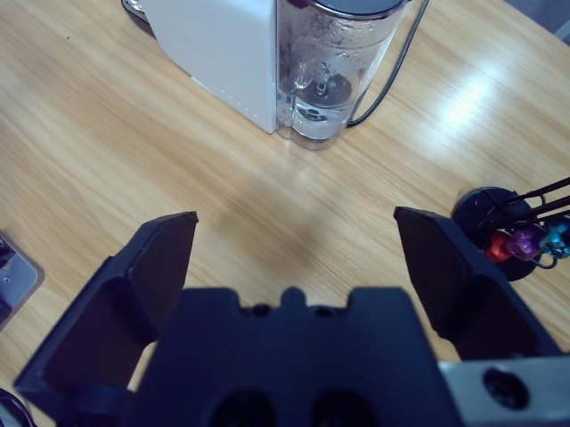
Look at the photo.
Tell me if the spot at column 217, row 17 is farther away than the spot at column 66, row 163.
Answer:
no
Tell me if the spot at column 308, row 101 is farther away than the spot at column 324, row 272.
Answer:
no
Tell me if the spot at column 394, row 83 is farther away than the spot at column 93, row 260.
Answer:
yes
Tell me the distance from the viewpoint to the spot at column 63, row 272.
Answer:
approx. 271 mm
